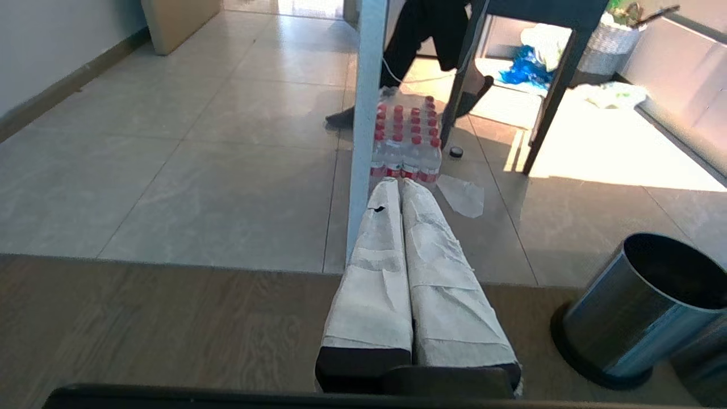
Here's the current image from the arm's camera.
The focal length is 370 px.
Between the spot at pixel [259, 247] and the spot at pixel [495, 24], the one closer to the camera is the spot at pixel [259, 247].
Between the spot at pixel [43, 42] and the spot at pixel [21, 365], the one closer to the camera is the spot at pixel [21, 365].
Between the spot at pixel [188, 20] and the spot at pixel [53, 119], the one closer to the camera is the spot at pixel [53, 119].
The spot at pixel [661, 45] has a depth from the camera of 1.8 meters.
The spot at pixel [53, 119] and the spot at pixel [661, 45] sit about 2.8 meters from each other.
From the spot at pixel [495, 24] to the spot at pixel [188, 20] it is 1.9 meters.
